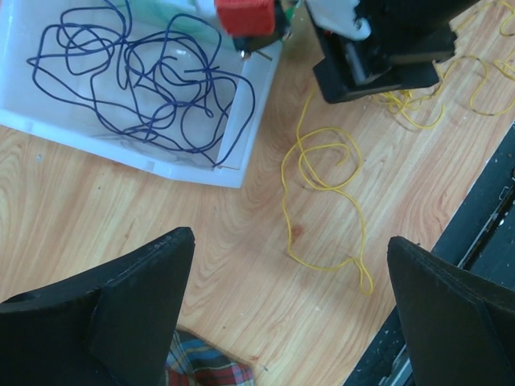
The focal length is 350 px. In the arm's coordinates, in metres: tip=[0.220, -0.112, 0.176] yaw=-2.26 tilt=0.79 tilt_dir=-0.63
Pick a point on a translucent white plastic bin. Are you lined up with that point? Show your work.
Translucent white plastic bin: pixel (18, 106)
Spot straight below the gripper: (304, 201)
Offset right in the image ≈ -0.202 m
Offset up in the image ≈ 0.072 m
Image right, in the arm's axes = (cos(yaw), sin(yaw)) = (cos(-2.26), sin(-2.26)) = (-0.636, -0.772)
Image up, in the arm's axes = (-sin(yaw), cos(yaw)) = (0.772, -0.636)
Move = offset right · image right + offset up · image up = -0.202 · (-0.636, -0.772) + 0.072 · (0.772, -0.636) = (0.184, 0.110) m
Goal = tip + move = (0.220, -0.112) + (0.184, 0.110) = (0.404, -0.002) m
Distance to move = √(0.184² + 0.110²) = 0.214 m
Lined up (within 0.02 m)? 0.214 ≥ 0.02, so no
